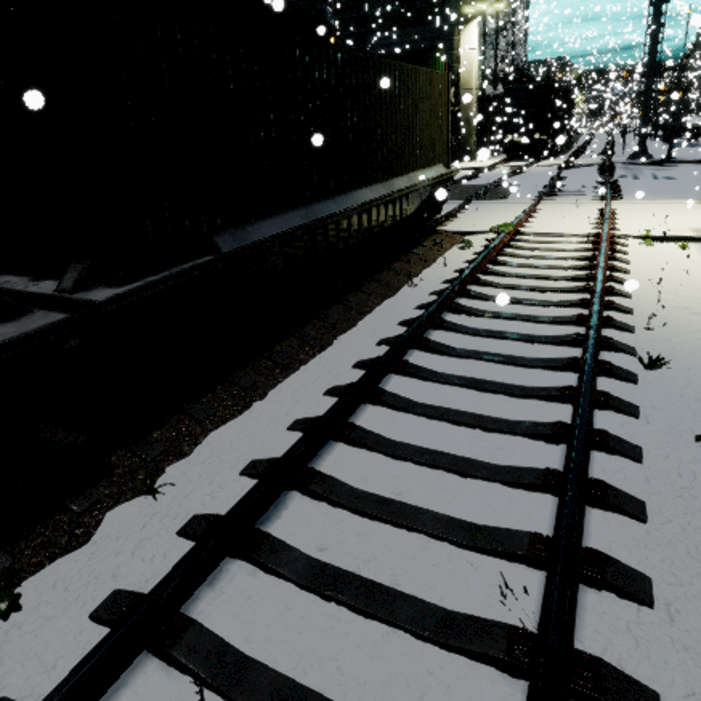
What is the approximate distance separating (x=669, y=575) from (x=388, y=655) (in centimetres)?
188

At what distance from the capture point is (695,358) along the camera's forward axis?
657 centimetres

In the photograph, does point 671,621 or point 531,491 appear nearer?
point 671,621

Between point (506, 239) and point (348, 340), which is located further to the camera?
point (506, 239)

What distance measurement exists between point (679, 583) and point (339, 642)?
214cm

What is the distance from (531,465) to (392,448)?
1.17 meters

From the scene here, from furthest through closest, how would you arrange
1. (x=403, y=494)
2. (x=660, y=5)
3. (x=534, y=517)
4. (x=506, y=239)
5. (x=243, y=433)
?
(x=660, y=5)
(x=506, y=239)
(x=243, y=433)
(x=403, y=494)
(x=534, y=517)

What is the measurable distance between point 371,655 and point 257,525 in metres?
1.30

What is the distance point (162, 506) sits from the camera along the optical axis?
4.35 metres

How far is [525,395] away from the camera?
18.4 feet

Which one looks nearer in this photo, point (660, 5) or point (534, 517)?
point (534, 517)

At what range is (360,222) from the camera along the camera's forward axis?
9.58 metres

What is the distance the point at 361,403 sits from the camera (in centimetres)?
541

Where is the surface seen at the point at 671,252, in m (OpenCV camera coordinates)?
(6.71, -2.12, 11.18)

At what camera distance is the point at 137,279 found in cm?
502

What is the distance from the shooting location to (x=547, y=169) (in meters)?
29.4

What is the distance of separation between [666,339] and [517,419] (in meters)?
3.15

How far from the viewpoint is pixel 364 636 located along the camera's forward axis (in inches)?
126

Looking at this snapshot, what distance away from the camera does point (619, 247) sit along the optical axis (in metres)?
11.4

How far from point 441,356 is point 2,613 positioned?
16.5 ft

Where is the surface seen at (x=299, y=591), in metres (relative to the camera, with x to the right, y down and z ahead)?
(-0.35, 1.53, 3.48)

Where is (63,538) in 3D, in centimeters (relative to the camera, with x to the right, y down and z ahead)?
(-227, 146, 405)

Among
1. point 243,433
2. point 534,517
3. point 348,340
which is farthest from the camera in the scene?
point 348,340
